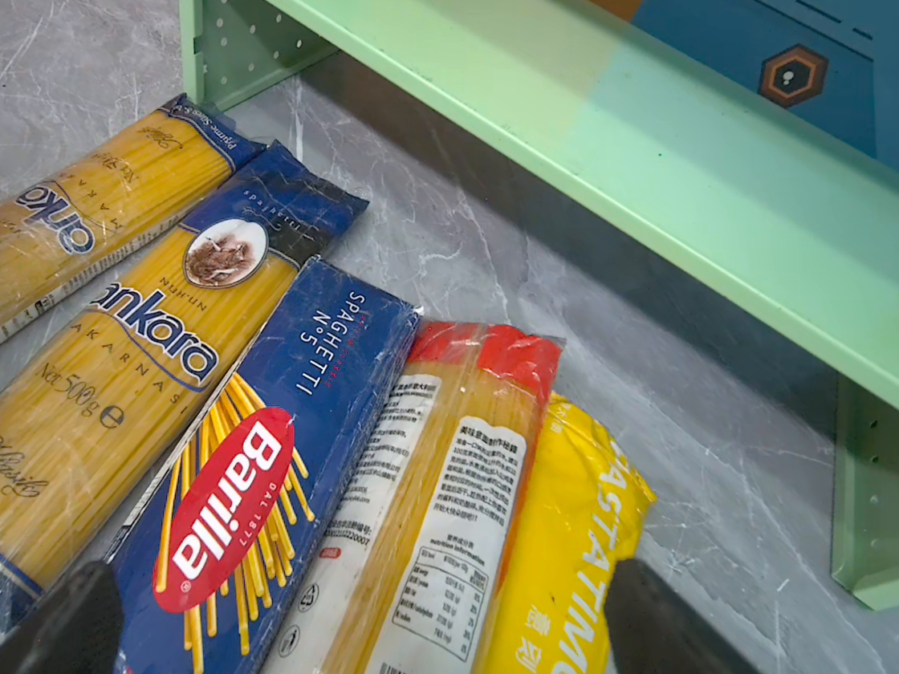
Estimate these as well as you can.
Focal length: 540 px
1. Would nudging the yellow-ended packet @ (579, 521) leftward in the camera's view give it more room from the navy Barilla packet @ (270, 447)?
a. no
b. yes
a
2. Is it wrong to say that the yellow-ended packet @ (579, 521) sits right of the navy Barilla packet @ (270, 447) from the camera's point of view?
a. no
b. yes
a
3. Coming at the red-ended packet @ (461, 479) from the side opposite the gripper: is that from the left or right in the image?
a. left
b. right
b
